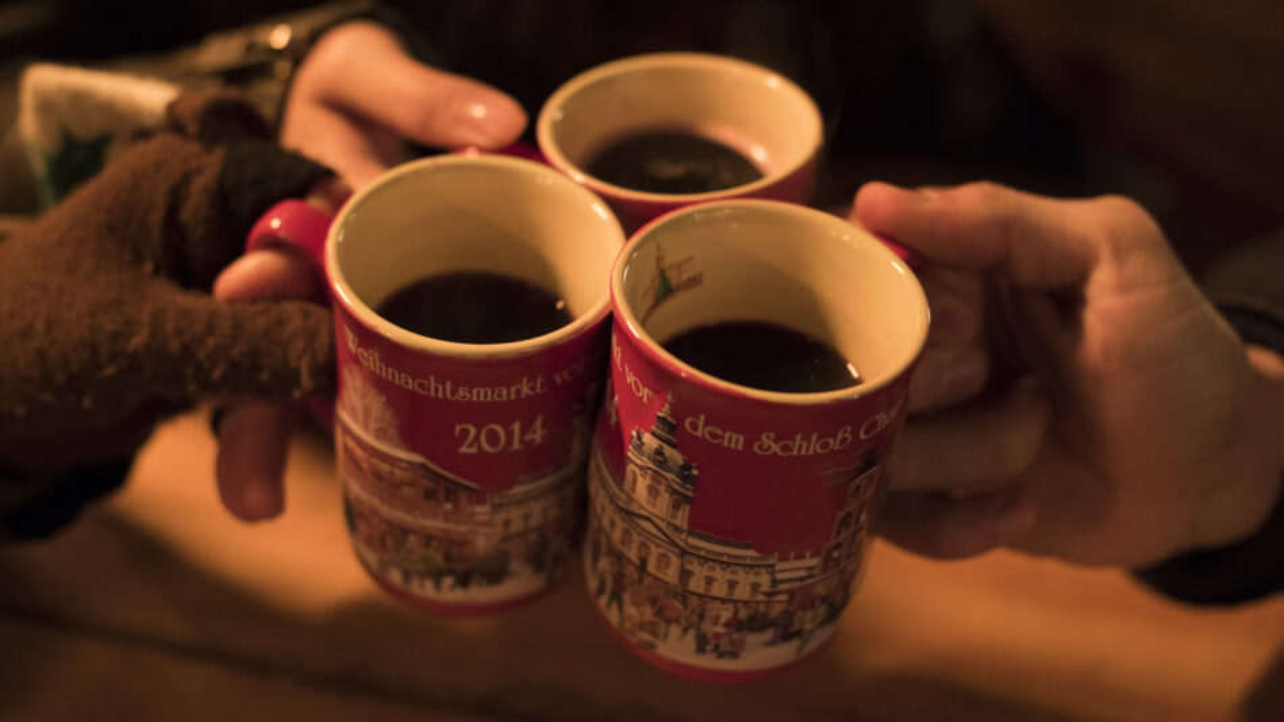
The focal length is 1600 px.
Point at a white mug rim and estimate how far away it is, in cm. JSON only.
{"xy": [760, 394], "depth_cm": 36.7}
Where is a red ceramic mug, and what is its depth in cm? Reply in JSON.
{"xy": [745, 456], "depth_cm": 37.8}
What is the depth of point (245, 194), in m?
0.44
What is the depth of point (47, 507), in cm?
49.4
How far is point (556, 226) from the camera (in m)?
0.45
